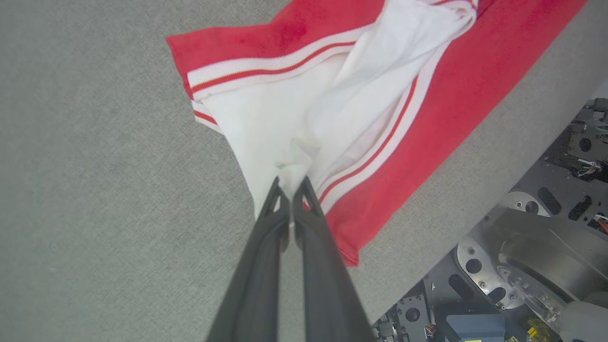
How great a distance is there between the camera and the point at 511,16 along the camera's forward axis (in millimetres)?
177

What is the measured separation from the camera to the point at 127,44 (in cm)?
18.4

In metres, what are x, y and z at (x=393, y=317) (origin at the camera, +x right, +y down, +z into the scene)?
(0.154, 0.264, 0.389)

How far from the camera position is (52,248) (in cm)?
19.0

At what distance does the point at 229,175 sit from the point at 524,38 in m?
0.267

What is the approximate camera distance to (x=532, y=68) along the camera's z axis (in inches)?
7.55

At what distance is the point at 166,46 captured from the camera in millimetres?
182

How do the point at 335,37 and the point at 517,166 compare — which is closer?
the point at 335,37

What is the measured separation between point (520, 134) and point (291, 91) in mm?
205

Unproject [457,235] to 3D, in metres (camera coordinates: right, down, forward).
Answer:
(0.138, 0.065, 0.204)

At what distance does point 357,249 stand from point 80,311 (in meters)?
0.250

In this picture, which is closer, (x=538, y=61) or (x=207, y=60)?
(x=207, y=60)

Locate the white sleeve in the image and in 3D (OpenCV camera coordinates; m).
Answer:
(285,128), at (-0.013, -0.025, 0.166)

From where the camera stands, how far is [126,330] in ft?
0.629

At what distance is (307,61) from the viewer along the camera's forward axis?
17.0cm

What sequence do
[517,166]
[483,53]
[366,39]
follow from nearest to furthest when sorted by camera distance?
1. [366,39]
2. [483,53]
3. [517,166]

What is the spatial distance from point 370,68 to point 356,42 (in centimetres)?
2.8

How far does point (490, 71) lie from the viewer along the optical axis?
182 millimetres
